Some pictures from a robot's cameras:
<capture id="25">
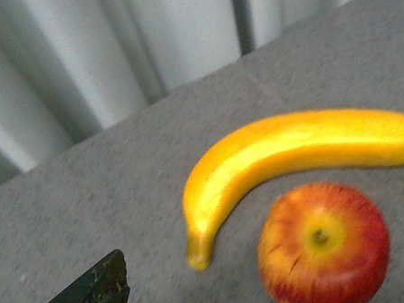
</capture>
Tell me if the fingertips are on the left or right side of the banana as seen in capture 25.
Left.
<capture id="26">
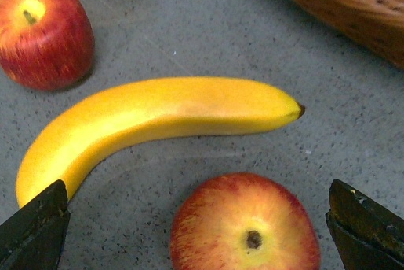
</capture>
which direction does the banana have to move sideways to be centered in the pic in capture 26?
Right.
